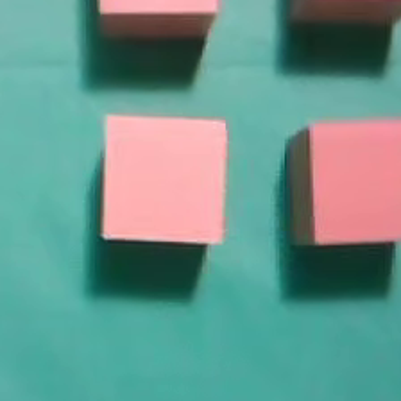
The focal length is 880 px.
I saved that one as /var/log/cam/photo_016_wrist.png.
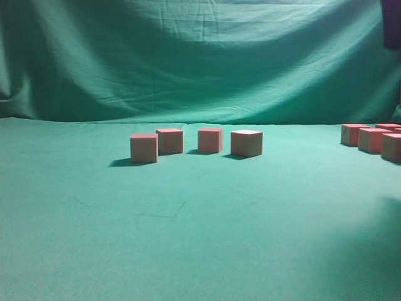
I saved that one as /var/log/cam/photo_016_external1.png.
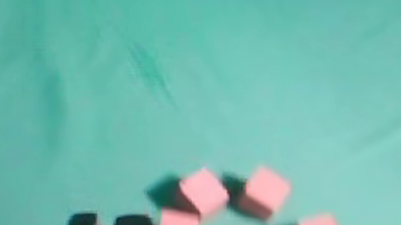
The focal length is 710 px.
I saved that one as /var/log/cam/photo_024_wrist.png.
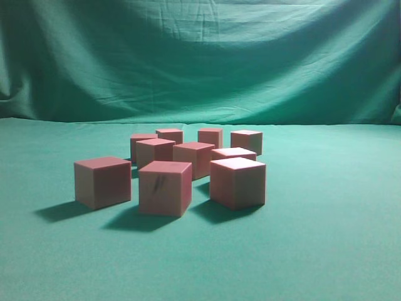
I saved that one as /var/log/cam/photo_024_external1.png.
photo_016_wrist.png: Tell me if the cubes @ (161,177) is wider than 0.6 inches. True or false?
true
